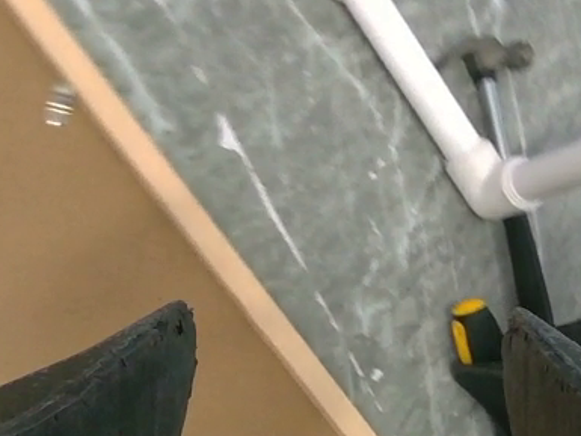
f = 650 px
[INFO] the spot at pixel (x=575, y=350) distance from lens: 108 mm
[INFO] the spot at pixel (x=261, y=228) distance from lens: 376 mm
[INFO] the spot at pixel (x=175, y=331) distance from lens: 136 mm
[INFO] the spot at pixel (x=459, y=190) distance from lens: 415 mm
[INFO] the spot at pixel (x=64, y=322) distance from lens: 333 mm
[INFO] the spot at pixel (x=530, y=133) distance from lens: 456 mm
